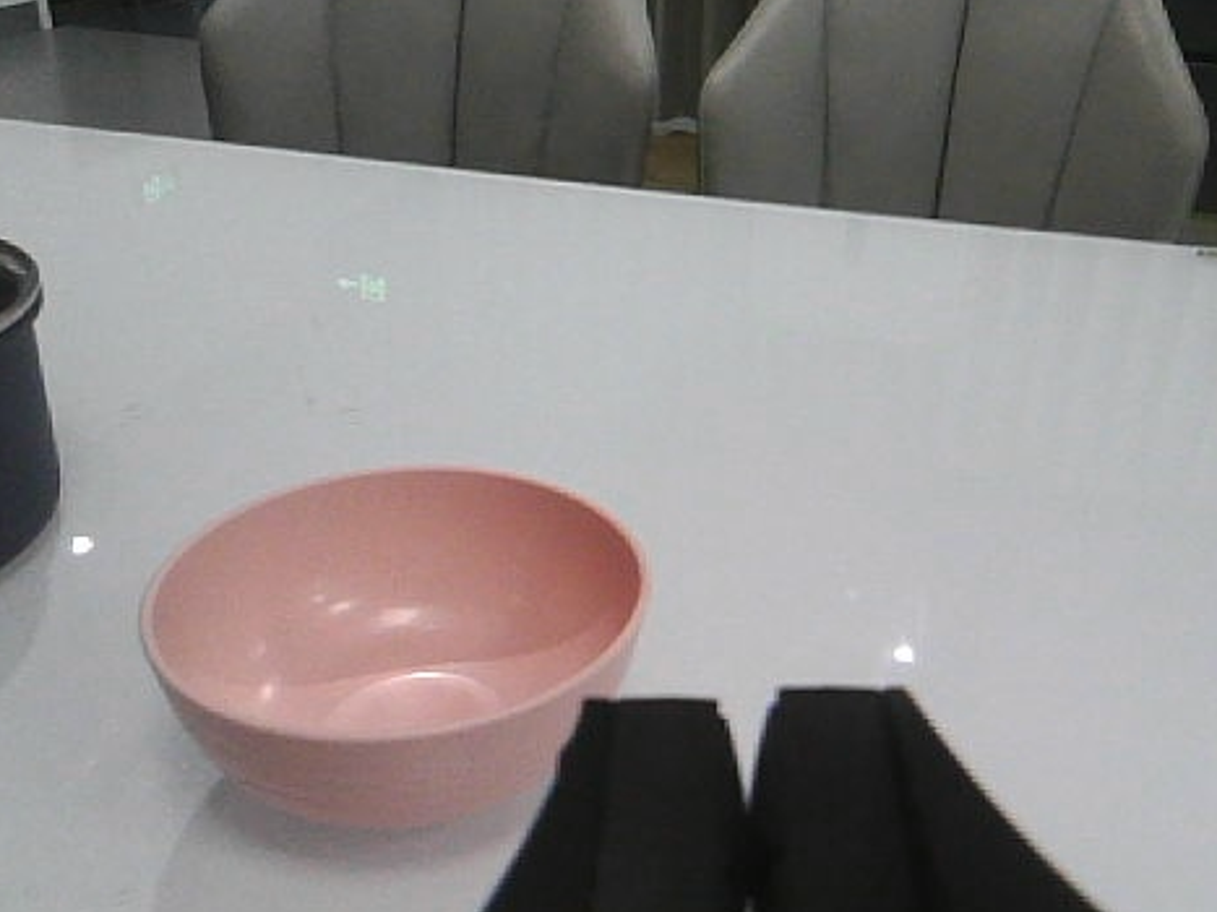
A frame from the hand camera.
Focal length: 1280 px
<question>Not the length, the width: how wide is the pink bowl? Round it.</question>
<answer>Looks like 12 cm.</answer>
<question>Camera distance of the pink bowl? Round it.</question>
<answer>Depth: 40 cm.</answer>
